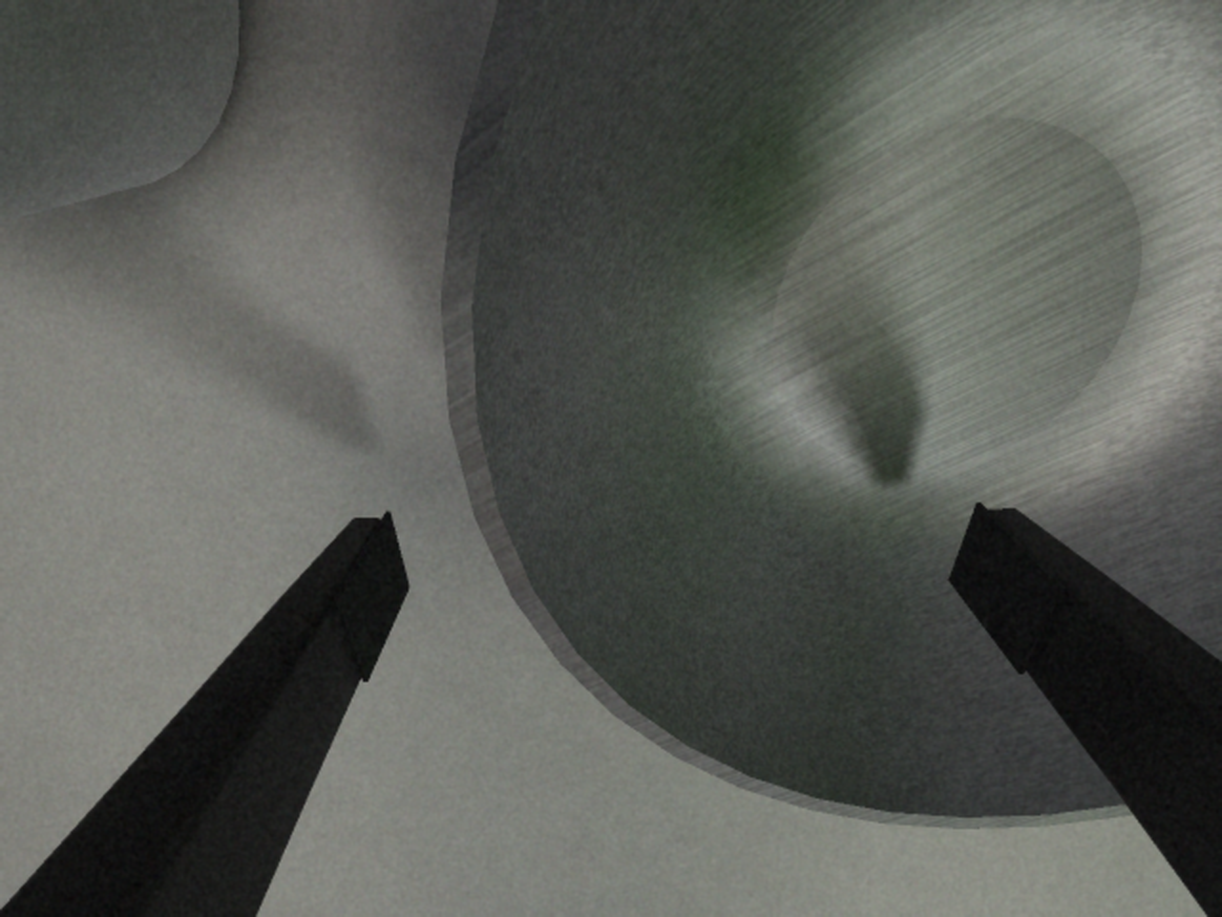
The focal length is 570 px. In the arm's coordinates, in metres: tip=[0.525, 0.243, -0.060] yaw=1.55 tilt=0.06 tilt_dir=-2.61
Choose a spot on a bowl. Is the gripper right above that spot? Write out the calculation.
Bowl: pixel (839, 365)
Going straight down, the gripper lands at: (677, 530)
Error right in the picture ≈ 0.027 m
Error up in the picture ≈ 0.025 m
Picture right, in the arm's axes = (cos(yaw), sin(yaw)) = (cos(1.55), sin(1.55)) = (0.021, 1.000)
Picture up, in the arm's axes = (-sin(yaw), cos(yaw)) = (-1.000, 0.021)
Move = error right × picture right + error up × picture up = 0.027 × (0.021, 1.000) + 0.025 × (-1.000, 0.021) = (-0.024, 0.028) m
Target = tip + move = (0.525, 0.243) + (-0.024, 0.028) = (0.501, 0.271) m
Distance to move = √((-0.024)² + 0.028²) = 0.037 m
Lined up (within 0.02 m)? 0.037 ≥ 0.02, so no
